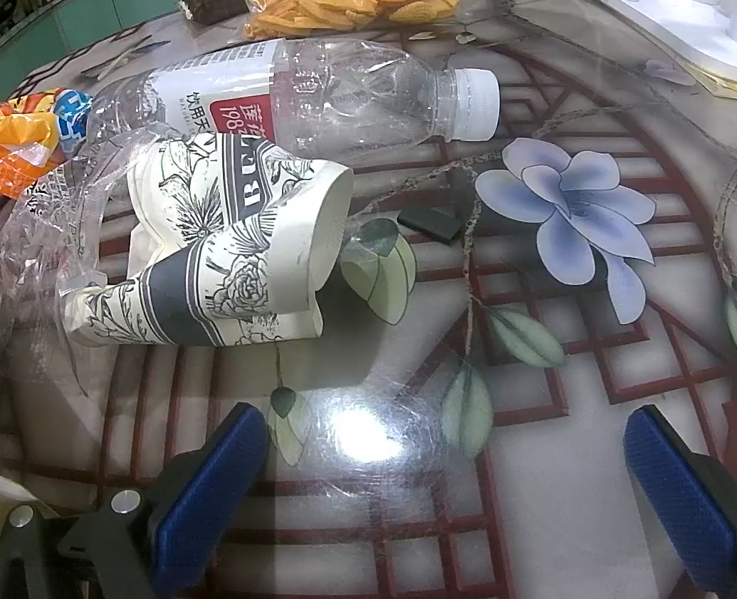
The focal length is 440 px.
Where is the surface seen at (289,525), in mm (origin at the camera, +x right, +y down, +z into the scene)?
(-23, 60, 105)

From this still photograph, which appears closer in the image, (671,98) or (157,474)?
(157,474)

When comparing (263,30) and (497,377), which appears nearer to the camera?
(497,377)

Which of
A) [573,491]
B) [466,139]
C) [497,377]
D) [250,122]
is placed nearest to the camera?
[573,491]

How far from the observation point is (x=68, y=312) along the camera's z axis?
0.378ft

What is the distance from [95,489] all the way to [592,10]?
457mm

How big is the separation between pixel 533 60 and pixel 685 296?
0.182m

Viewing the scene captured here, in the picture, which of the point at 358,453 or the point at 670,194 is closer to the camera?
the point at 358,453

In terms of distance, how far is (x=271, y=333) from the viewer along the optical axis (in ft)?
0.380

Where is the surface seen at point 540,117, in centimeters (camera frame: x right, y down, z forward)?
(8.2, -9.0, 18.9)

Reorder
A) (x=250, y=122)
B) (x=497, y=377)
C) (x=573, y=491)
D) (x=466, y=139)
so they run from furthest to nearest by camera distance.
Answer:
1. (x=466, y=139)
2. (x=250, y=122)
3. (x=497, y=377)
4. (x=573, y=491)

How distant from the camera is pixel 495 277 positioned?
14.0 cm

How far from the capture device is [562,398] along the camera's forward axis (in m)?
0.113

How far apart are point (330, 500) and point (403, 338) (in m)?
0.053

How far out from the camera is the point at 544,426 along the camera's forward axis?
0.361 feet

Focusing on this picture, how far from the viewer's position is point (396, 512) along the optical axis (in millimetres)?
104

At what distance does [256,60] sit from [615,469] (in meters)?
0.178

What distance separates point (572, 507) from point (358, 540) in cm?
5.6

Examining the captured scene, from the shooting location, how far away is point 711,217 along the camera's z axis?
14.1 centimetres

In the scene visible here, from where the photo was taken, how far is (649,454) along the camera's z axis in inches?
3.32

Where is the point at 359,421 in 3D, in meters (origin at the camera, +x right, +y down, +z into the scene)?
(-0.003, 0.034, 0.120)

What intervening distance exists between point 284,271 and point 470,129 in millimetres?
114

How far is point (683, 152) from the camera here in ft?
0.546
